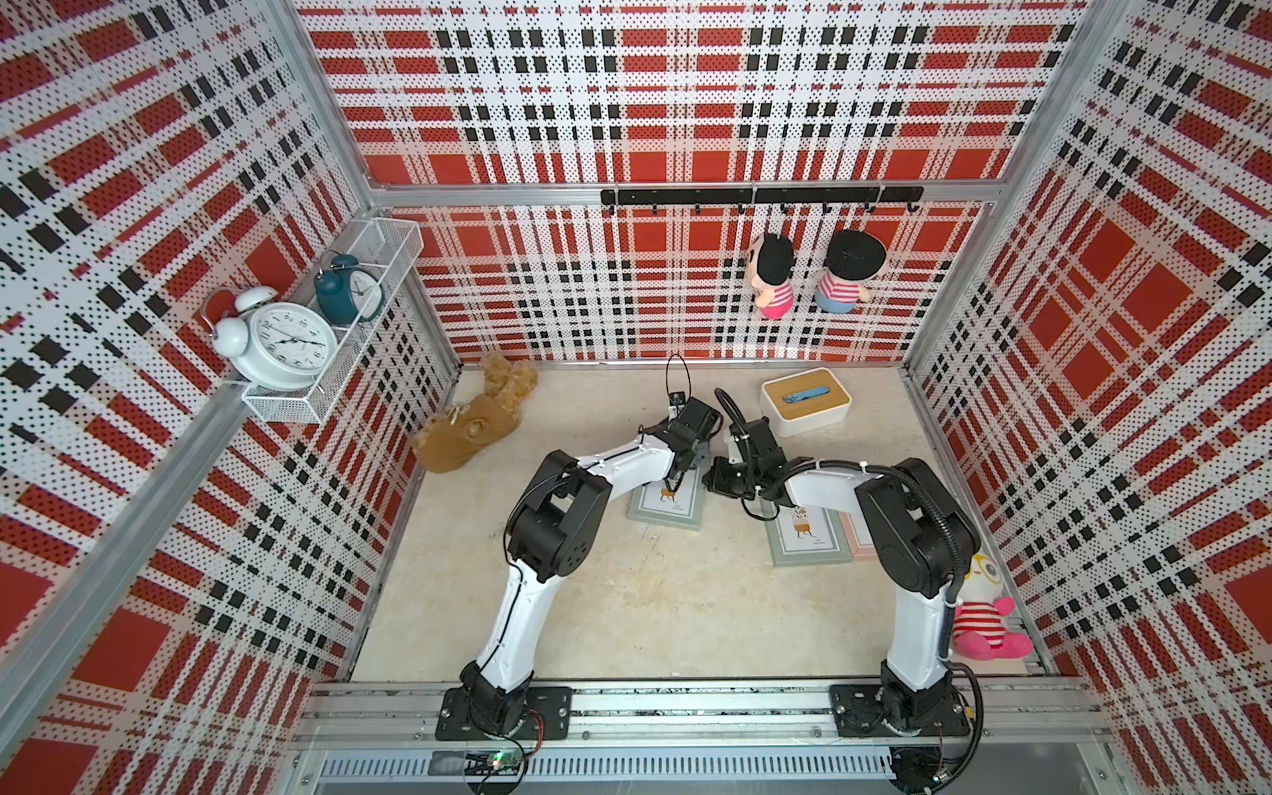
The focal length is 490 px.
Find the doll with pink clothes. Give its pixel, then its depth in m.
(769, 273), 0.951 m
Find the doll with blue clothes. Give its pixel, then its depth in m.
(842, 282), 0.990 m
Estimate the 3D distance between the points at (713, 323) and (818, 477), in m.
0.64
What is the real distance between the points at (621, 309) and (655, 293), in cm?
9.7
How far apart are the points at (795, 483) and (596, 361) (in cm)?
71.3
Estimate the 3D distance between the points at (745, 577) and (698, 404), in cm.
34.1
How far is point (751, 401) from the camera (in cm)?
115.9
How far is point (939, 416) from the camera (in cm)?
118.2
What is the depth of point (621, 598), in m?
0.87
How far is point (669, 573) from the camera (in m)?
0.90
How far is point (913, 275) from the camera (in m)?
1.08
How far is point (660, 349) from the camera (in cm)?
128.2
